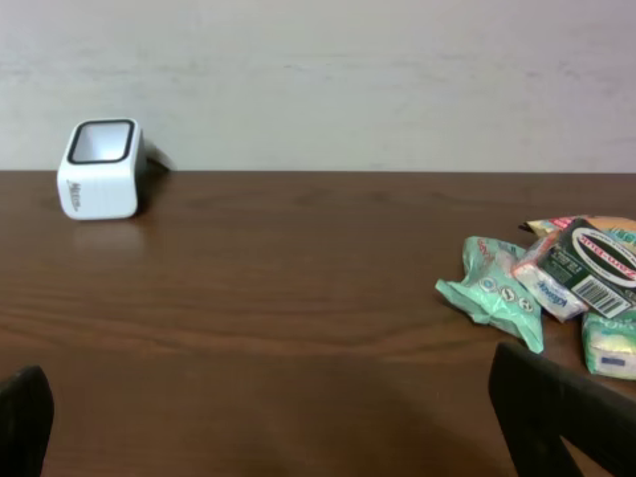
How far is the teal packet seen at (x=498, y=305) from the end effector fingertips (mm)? Distance is 296 millimeters.
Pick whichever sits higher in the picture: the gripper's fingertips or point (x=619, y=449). The gripper's fingertips are higher in the picture.
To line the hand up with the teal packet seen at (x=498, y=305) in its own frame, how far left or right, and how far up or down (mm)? It's 182 millimeters to the right and 112 millimeters down.
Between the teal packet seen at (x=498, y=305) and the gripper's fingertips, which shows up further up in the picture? The teal packet seen at (x=498, y=305) is further up in the picture.
